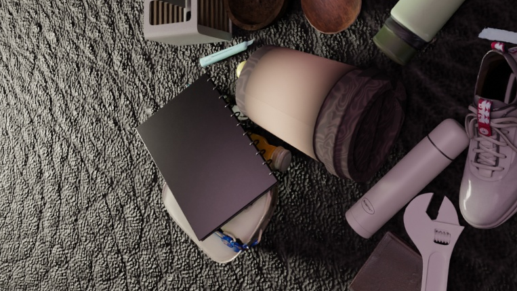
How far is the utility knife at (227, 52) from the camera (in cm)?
114.3
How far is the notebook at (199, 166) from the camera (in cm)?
103.0
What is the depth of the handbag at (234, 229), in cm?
104.9
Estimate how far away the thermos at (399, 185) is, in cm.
93.9
